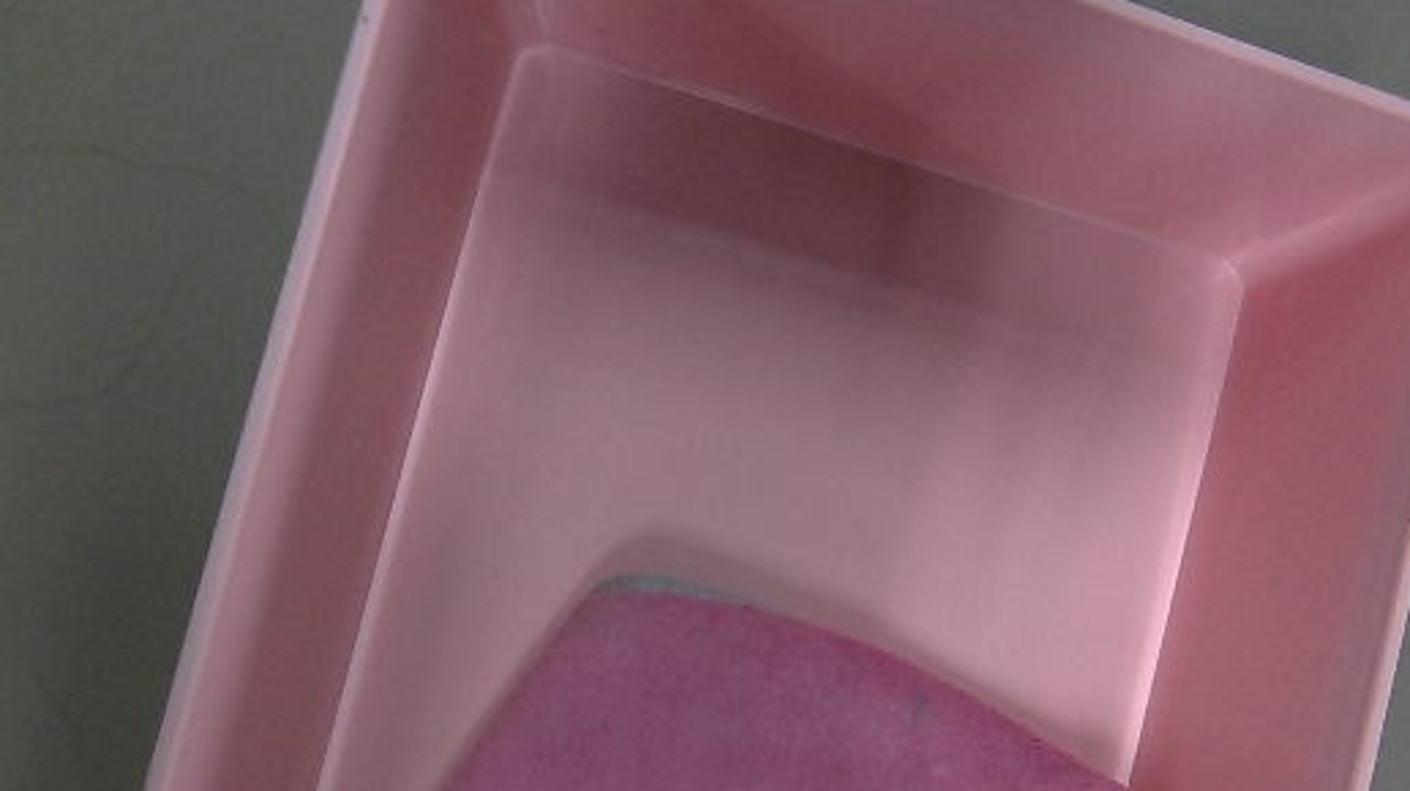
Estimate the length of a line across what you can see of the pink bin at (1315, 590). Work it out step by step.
True size: about 24.5 cm
Opposite edges: (225, 512), (1371, 773)
Size in pixels = sqrt((1371 - 225)^2 + (773 - 512)^2) = 1175 px
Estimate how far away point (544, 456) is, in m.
0.346
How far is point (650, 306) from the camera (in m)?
0.351
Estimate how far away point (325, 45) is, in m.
0.337
